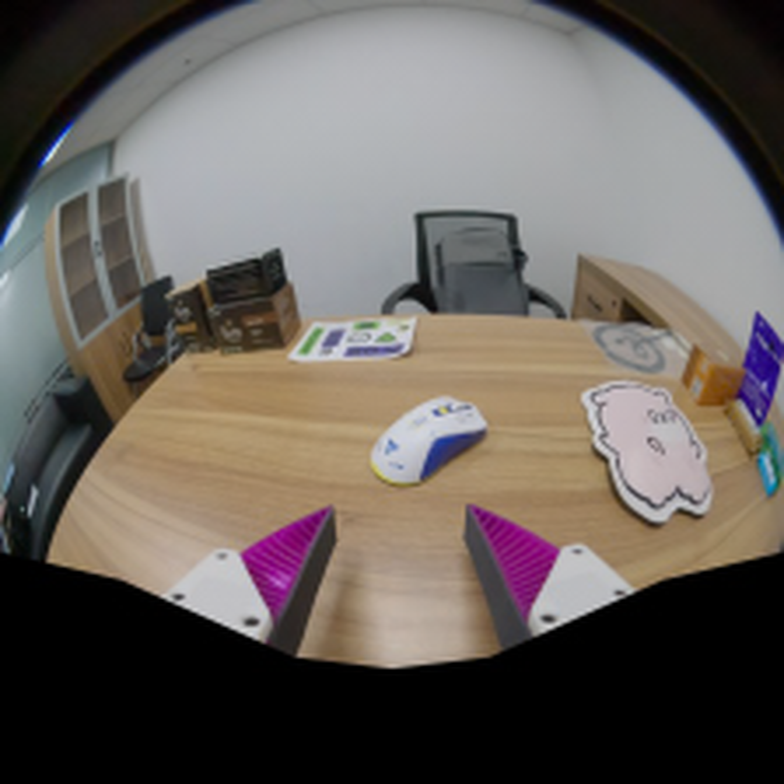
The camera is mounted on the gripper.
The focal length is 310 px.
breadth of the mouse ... 59 mm.
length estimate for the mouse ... 115 mm.
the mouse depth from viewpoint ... 278 mm.
